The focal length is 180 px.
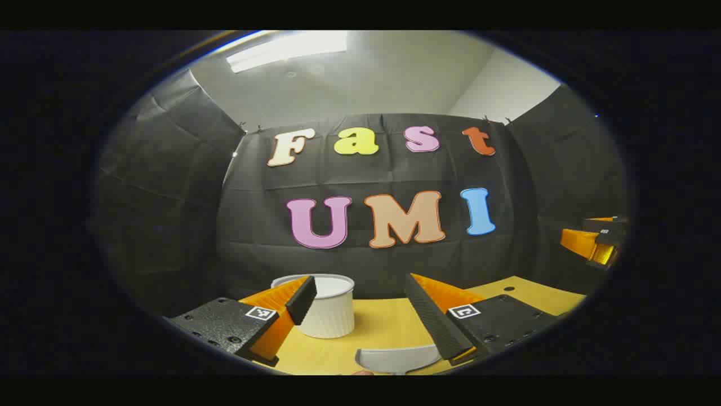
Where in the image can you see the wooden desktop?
(383, 324)

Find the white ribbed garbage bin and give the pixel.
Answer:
[329, 307]

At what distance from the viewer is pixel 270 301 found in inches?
3.26

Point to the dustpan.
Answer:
(400, 358)
